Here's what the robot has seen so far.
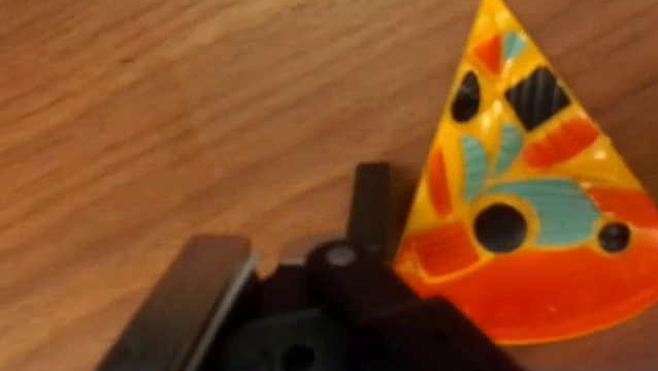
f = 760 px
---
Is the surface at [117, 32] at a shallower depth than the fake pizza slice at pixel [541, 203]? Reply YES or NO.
NO.

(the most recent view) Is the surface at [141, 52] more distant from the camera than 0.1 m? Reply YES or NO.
YES.

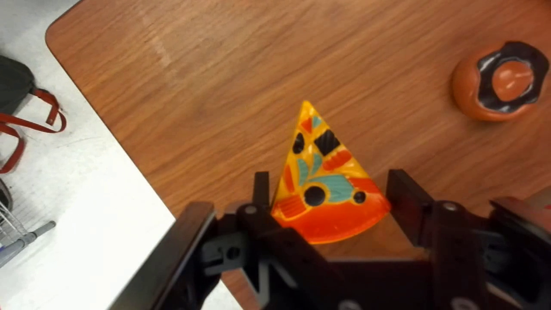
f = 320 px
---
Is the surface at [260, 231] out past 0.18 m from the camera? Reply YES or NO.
NO.

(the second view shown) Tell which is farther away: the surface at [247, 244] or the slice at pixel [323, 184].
slice at pixel [323, 184]

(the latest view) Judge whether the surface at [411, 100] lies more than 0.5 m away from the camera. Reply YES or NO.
NO.

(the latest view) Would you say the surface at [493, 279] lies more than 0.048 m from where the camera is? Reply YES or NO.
YES.

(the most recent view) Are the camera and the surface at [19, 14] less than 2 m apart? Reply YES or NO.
YES.

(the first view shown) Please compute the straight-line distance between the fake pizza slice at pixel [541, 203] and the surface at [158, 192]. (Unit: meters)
0.091

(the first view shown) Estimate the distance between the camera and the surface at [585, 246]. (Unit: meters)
0.156

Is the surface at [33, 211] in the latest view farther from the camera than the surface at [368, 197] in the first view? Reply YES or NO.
YES.

